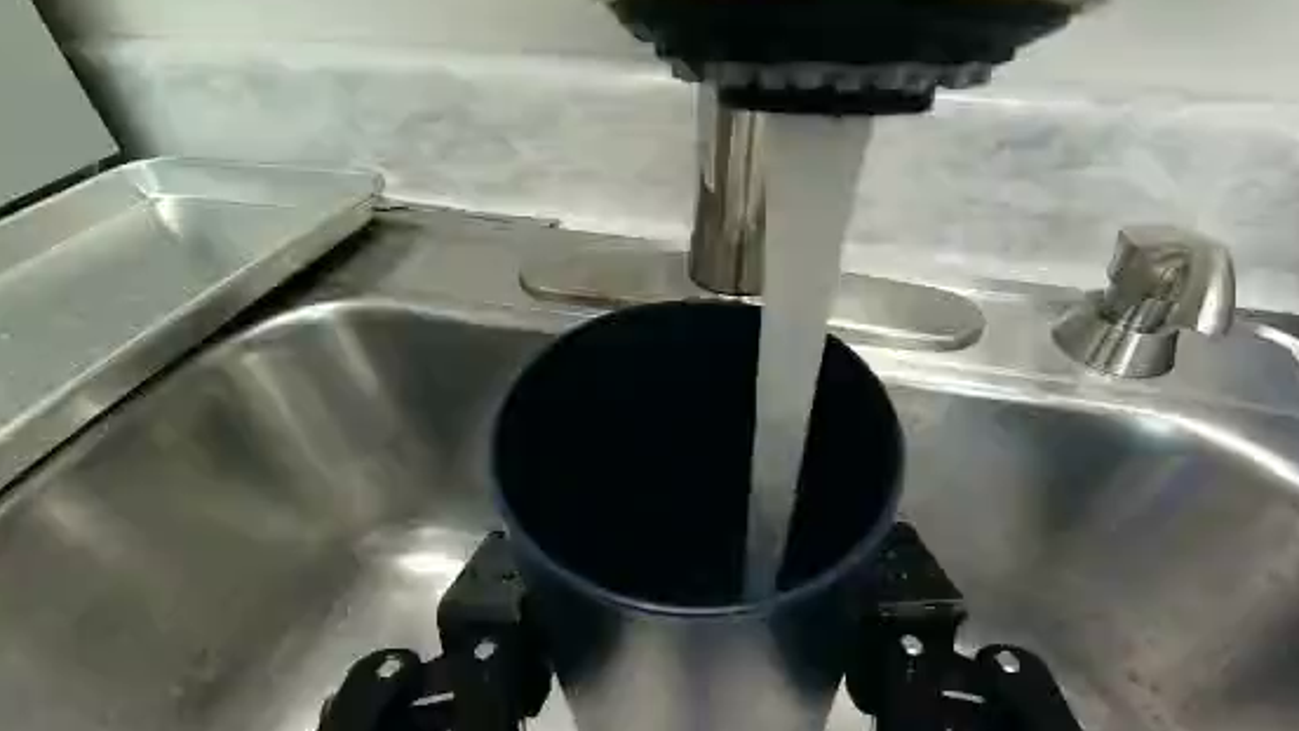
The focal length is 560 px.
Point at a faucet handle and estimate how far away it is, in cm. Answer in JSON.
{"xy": [1147, 299], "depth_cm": 24.9}
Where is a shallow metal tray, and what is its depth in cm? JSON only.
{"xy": [120, 294], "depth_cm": 32.7}
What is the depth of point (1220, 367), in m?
0.279
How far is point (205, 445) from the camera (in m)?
0.289
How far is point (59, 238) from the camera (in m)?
0.371
